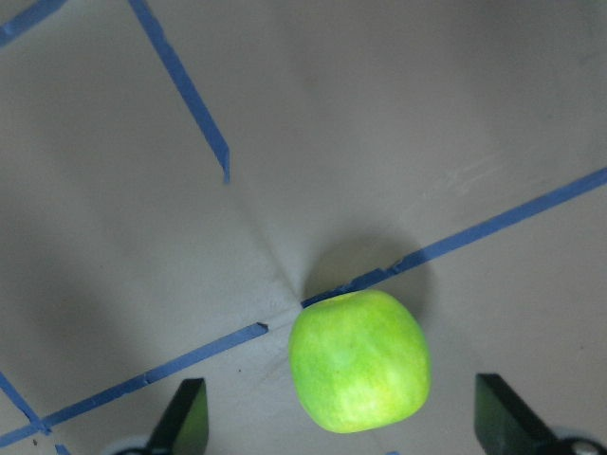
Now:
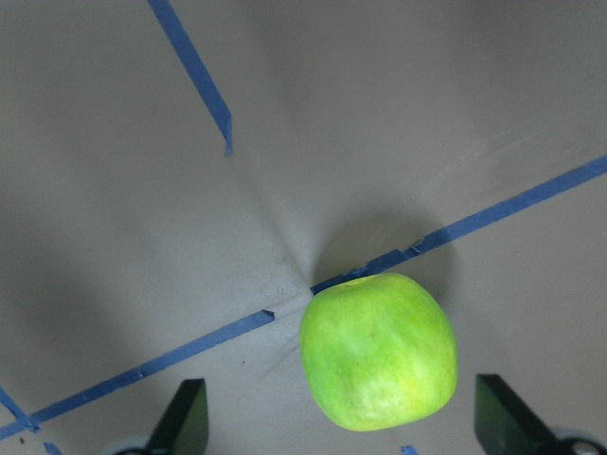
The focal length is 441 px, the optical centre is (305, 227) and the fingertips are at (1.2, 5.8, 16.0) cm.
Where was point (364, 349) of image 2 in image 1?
[343, 358]
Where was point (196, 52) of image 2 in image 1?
[198, 94]
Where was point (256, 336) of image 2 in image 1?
[251, 347]
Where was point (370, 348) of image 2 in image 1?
[348, 357]
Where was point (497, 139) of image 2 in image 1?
[467, 170]
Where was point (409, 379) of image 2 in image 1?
[383, 386]
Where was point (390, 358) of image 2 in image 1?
[366, 367]
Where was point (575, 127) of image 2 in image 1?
[537, 160]
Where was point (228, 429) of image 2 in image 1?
[226, 434]
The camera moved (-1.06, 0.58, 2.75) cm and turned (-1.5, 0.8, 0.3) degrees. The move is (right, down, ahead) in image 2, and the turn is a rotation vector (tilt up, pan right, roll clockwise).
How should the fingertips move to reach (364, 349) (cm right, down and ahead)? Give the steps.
Same point in image 1: (343, 358)
Lens distortion: small
Corrected for the turn = (343, 358) rotated by (1.5, -0.8, -0.3) degrees = (337, 345)
Disparity in x = 337 − 364 = -27 px
Pixels from centre = 337 − 305 = 32 px
Depth = (focal length × move right − pixels from centre × move ahead) / disparity = (441 × (-1.06) − 32 × 2.75) / (-27) = (-467.46 − 88) / (-27) = -555.46 / (-27) = 20.6 cm
Right of the camera = (x − centre x) × depth / focal length = (364 − 305) × 20.6 / 441 = 2.8 cm
Down from the camera = (y − centre y) × depth / focal length = (349 − 227) × 20.6 / 441 = 5.7 cm
From the fingertips = (right, down, depth) − fingertips = (2.8, 5.7, 20.6) − (1.2, 5.8, 16.0) = (1.6, -0.1, 4.6) cm
Would closing now pinch that exact spot? no
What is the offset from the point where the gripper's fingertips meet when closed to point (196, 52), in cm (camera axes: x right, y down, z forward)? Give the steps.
Same point in image 1: (198, 94)
Lens distortion: small
Corrected for the turn = (198, 94) rotated by (1.5, -0.8, -0.3) degrees = (190, 81)
Disparity in y = 81 − 52 = 29 px
Pixels from centre = 81 − 227 = -146 px
Depth = (focal length × move down − pixels from centre × move ahead) / disparity = (441 × 0.58 − (-146) × 2.75) / 29 = (255.78 − (-401.5)) / 29 = 657.28 / 29 = 22.7 cm
Right of the camera = (x − centre x) × depth / focal length = (196 − 305) × 22.7 / 441 = -5.6 cm
Down from the camera = (y − centre y) × depth / focal length = (52 − 227) × 22.7 / 441 = -9.0 cm
From the fingertips = (right, down, depth) − fingertips = (-5.6, -9.0, 22.7) − (1.2, 5.8, 16.0) = (-6.8, -14.8, 6.7) cm
Would closing now pinch that exact spot? no
